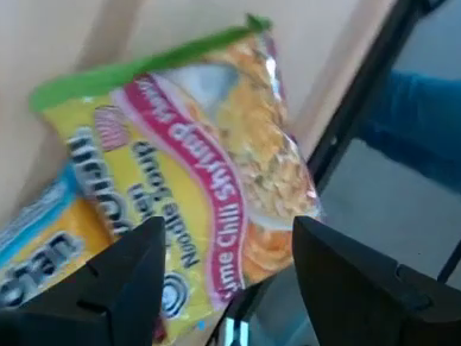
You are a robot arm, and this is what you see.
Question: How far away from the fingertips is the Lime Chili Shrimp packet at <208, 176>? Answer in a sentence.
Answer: The straight-line distance between the gripper tips and the Lime Chili Shrimp packet at <208, 176> is 59 millimeters.

